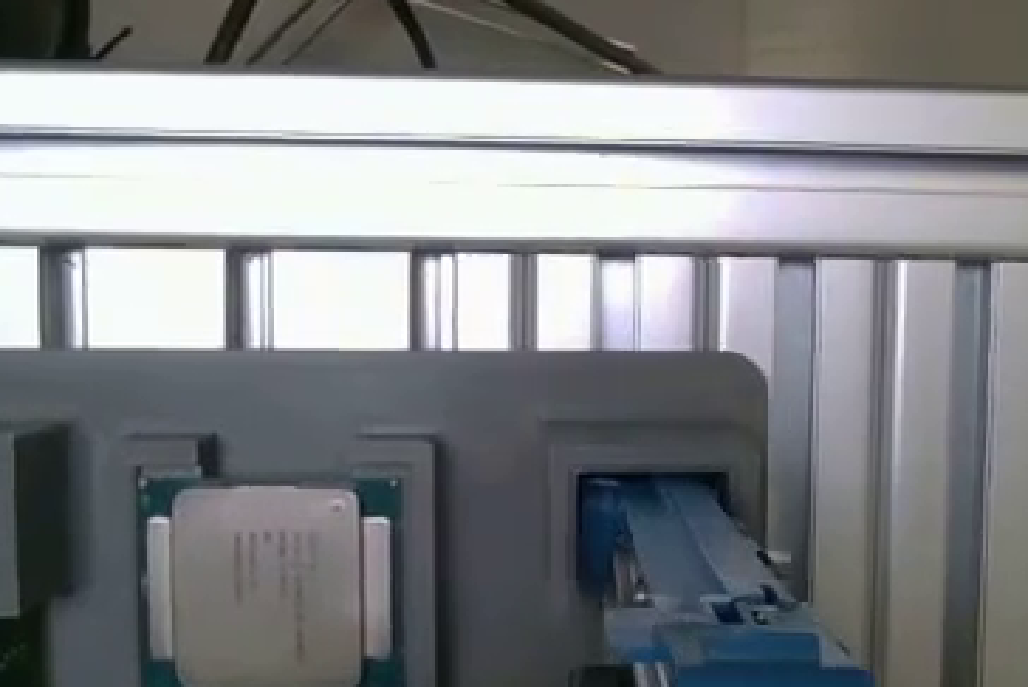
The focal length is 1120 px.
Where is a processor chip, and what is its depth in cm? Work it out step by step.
Pixel: (266, 558)
Opposite edges: (168, 588), (362, 588)
Size in the image = 362 - 168 = 194 px
Physical size ≈ 3.9 cm
Distance from the camera = focal length · physical size / size in the image = 1120 · 3.9 / 194 = 22.5 cm
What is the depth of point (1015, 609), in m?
0.259
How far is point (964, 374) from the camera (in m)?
0.257
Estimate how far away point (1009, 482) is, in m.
0.258
